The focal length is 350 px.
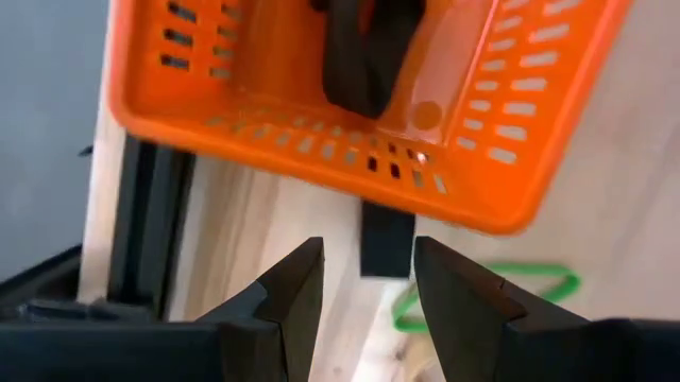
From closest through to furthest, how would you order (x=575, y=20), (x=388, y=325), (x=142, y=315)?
(x=575, y=20) < (x=142, y=315) < (x=388, y=325)

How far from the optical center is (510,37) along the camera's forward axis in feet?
0.365

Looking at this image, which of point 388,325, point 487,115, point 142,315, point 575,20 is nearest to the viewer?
point 575,20

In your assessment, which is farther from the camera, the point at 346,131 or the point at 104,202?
the point at 104,202

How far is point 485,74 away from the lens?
0.121 metres

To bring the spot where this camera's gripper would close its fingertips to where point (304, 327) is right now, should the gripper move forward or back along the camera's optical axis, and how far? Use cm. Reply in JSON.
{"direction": "back", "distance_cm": 3.5}

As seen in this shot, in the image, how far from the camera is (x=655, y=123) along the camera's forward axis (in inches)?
5.28

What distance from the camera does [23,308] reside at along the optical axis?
0.140 meters

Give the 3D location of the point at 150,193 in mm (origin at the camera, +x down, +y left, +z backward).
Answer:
(0, 76, -136)

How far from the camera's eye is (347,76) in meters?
0.120

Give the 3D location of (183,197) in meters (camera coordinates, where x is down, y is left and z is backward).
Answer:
(0.002, 0.067, -0.145)

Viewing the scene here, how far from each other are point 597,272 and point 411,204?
11.7cm

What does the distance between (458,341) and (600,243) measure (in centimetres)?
11.1

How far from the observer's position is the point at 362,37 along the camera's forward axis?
11.8 centimetres

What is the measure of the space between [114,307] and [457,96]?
0.526 ft

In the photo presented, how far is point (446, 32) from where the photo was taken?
0.128 meters

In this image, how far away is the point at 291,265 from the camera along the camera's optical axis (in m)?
0.082

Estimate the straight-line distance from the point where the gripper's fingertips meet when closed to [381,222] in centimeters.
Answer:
1.9

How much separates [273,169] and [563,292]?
14.1 cm

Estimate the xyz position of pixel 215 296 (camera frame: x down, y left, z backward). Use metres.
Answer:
(0.048, 0.060, -0.161)

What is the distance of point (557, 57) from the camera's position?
0.285 ft

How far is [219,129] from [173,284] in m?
0.099

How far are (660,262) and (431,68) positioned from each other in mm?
130

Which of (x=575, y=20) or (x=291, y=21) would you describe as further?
(x=291, y=21)

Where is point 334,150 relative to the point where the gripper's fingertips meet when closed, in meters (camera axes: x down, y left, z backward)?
(-0.032, 0.013, 0.005)

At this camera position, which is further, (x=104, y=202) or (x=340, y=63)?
(x=104, y=202)

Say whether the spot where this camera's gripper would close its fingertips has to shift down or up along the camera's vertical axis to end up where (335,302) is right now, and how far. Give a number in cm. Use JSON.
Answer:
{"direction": "down", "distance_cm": 3.2}
